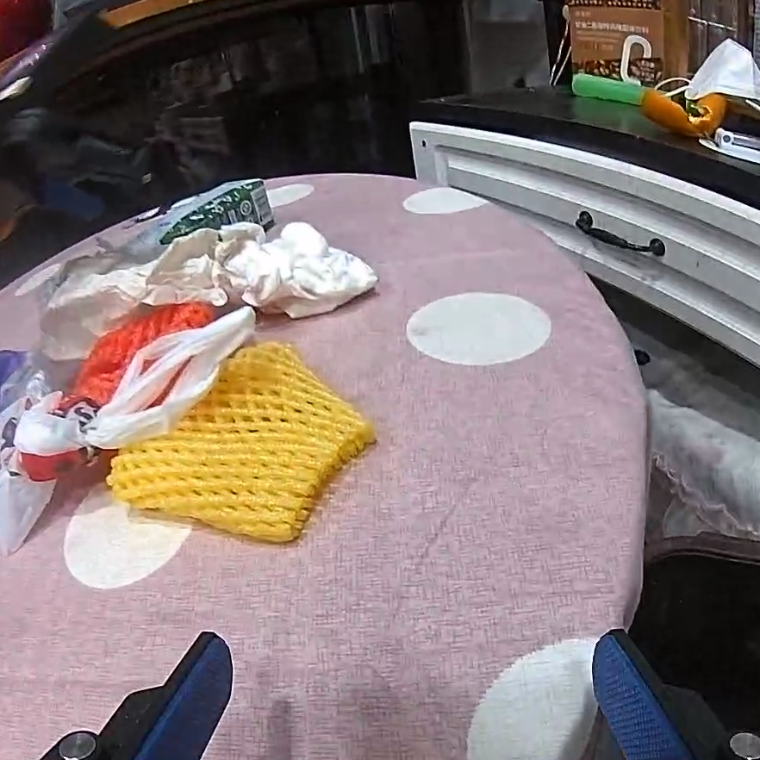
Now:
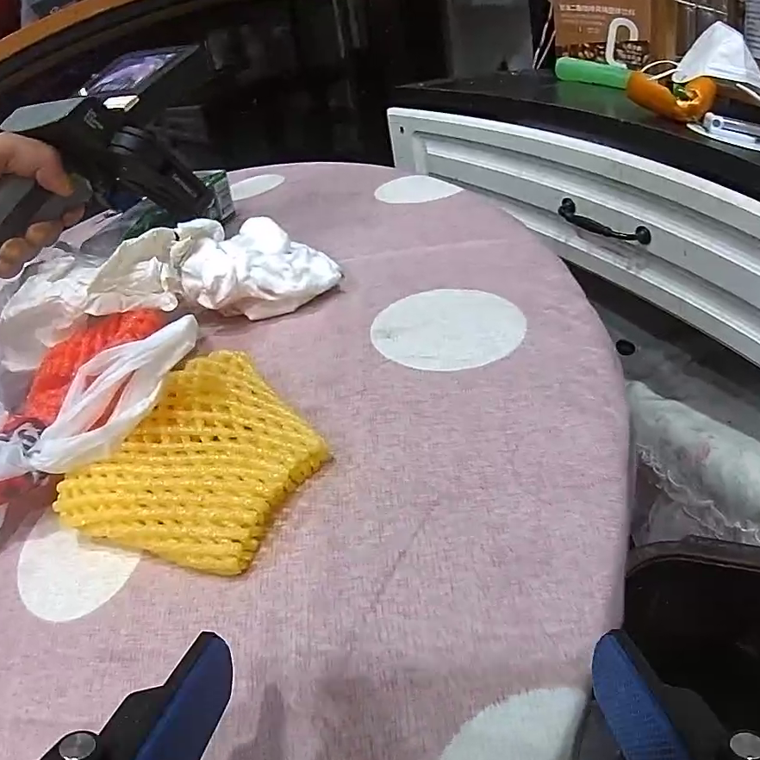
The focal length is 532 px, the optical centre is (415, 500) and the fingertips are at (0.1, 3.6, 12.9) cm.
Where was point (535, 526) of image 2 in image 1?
[563, 499]
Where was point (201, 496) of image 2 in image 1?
[256, 469]
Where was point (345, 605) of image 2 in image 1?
[392, 567]
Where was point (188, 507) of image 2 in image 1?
[243, 479]
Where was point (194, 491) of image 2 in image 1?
[249, 464]
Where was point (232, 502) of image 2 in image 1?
[285, 474]
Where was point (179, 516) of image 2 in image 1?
[235, 487]
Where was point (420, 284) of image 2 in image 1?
[451, 288]
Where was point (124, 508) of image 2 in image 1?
[180, 480]
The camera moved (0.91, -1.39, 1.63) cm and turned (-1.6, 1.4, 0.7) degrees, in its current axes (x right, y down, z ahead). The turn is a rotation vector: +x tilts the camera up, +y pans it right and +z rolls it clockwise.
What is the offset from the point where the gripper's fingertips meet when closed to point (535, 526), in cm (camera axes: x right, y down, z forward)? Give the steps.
Match in image 1: (563, 499)
Lens distortion: small
Without the rotation = (563, 499) rotated by (1.6, -1.4, -0.7) degrees = (549, 482)
Disparity in y = 482 - 526 = -44 px
Pixels from centre = 482 - 500 = -18 px
Depth = (focal length × move down - pixels from centre × move ahead) / disparity = (532 × (-1.39) - (-18) × 1.63) / (-44) = (-739.48 - (-29.34)) / (-44) = -710.14 / (-44) = 16.1 cm
Right of the camera = (x - centre x) × depth / focal length = (535 - 415) × 16.1 / 532 = 3.6 cm
Down from the camera = (y - centre y) × depth / focal length = (526 - 500) × 16.1 / 532 = 0.8 cm
Offset = (right, down, depth) - fingertips = (3.6, 0.8, 16.1) - (0.1, 3.6, 12.9) = (3.5, -2.8, 3.2) cm
If I closed now, would that point be between the fingertips? no
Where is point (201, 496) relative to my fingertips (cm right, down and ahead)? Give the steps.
Match in image 1: (256, 469)
Lens distortion: too large to triangulate
Estimated depth ≈ 16.3 cm
Right of the camera ≈ -7.0 cm
Down from the camera ≈ -0.1 cm
Offset = (right, down, depth) - fingertips = (-7.0, -0.1, 16.3) - (0.1, 3.6, 12.9) = (-7.1, -3.7, 3.4) cm
If I closed now, would that point be between the fingertips? no
